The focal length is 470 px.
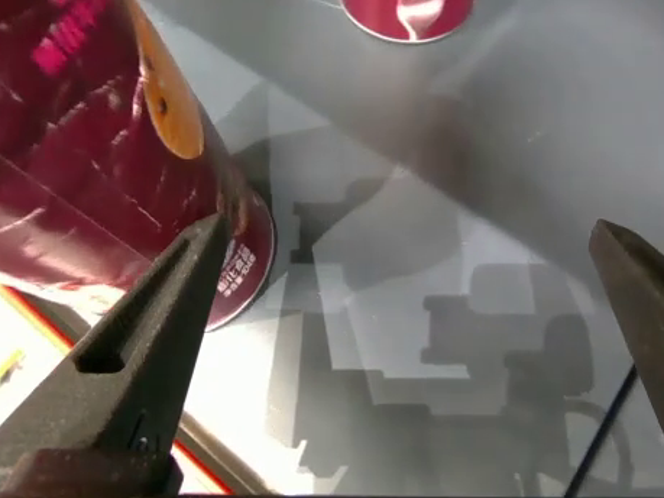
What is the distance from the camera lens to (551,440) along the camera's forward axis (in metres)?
0.162

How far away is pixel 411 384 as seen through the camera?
17.4cm

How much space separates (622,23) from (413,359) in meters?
0.212

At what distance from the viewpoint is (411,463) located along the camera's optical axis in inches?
6.41

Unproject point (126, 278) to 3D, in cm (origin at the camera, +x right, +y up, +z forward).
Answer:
(-5.3, -0.8, 12.7)

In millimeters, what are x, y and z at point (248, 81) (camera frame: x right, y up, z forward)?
(-42, 85, 242)

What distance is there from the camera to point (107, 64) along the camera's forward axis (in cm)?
9.2

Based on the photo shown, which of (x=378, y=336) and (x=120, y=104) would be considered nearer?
(x=120, y=104)

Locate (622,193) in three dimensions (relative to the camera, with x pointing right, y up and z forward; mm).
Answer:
(131, 25, 199)

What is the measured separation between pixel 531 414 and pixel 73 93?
0.168 m

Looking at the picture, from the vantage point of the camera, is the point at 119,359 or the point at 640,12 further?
the point at 640,12

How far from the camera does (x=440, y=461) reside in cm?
16.3

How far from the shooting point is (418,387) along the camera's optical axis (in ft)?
0.569

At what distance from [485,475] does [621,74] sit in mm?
201

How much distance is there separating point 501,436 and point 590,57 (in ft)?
0.631

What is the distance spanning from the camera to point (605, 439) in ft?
0.526

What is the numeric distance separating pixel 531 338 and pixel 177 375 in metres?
0.137

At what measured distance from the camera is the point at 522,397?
168 millimetres

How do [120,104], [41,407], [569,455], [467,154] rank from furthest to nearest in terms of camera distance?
[467,154], [569,455], [120,104], [41,407]

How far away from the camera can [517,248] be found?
193mm

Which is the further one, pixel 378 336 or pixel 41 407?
pixel 378 336

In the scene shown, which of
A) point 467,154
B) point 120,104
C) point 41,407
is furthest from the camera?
point 467,154
